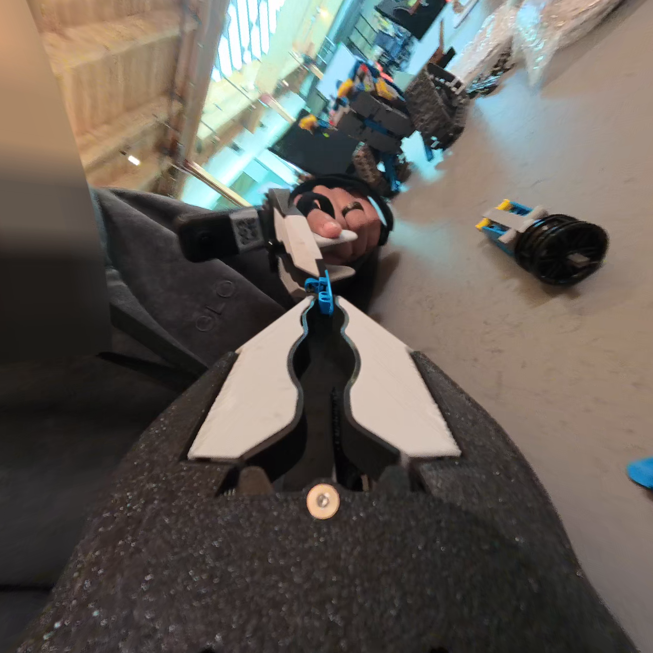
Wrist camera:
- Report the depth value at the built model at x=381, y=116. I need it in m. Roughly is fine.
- 0.37 m
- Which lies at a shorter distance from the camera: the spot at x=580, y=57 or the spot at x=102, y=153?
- the spot at x=580, y=57
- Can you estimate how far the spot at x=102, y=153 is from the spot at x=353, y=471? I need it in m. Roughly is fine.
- 5.32 m
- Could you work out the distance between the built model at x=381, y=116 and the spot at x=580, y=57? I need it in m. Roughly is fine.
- 0.21 m
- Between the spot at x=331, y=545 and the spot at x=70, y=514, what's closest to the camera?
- the spot at x=331, y=545
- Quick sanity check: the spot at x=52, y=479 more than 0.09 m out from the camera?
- yes
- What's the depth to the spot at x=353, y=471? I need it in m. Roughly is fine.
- 0.19 m
